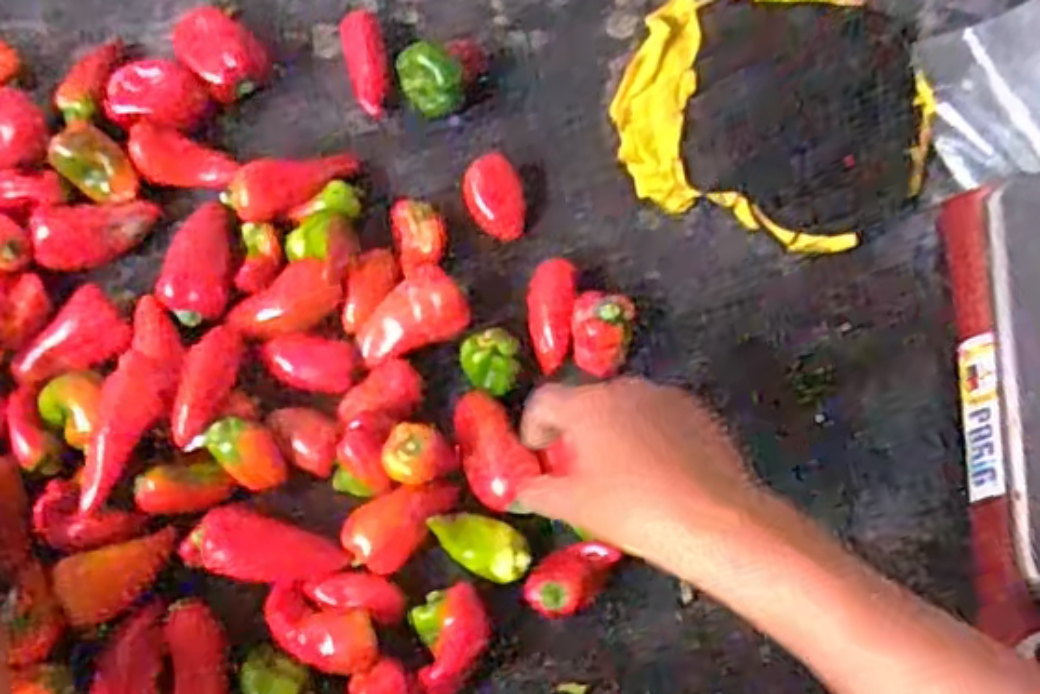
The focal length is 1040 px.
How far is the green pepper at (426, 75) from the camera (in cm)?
65.8
